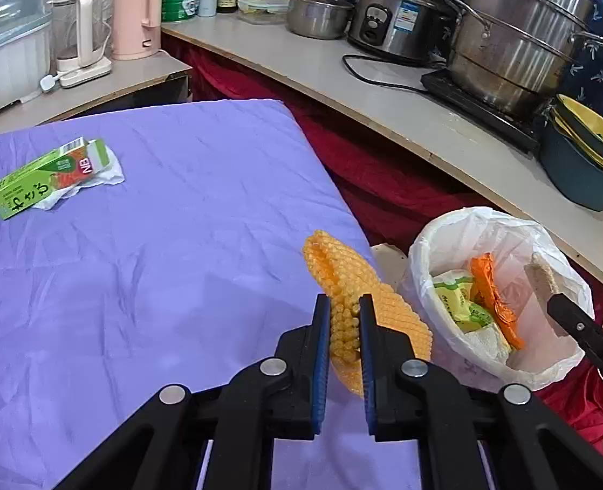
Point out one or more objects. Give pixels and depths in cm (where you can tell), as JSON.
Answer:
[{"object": "bin", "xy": [451, 239], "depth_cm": 41.2}, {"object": "pink kettle", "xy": [138, 13], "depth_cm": 60.0}, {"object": "curved counter", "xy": [397, 121], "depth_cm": 50.2}, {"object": "green carton", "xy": [47, 185]}, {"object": "rice cooker", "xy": [397, 18], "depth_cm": 63.0}, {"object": "purple-covered table", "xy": [128, 298], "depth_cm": 27.2}]

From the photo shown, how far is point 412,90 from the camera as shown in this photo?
0.614m

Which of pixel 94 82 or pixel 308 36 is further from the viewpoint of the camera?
pixel 308 36

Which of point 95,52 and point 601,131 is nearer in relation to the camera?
point 601,131

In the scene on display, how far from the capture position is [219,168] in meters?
0.408

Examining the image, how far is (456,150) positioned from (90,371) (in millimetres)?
553

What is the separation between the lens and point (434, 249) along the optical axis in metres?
0.395

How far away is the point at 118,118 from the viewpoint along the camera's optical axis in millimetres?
445

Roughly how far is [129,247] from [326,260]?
0.244 metres

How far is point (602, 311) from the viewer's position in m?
0.479

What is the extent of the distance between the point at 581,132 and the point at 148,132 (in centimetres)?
68.6

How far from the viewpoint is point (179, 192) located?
0.370 m

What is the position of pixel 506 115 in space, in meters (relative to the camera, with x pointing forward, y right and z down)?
(0.528, 0.401, -0.253)

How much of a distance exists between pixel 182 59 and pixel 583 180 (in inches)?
38.22

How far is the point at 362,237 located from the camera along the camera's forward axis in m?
0.376

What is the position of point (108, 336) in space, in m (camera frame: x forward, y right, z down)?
(0.244, -0.168, 0.081)

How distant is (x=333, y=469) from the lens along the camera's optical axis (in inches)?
8.27
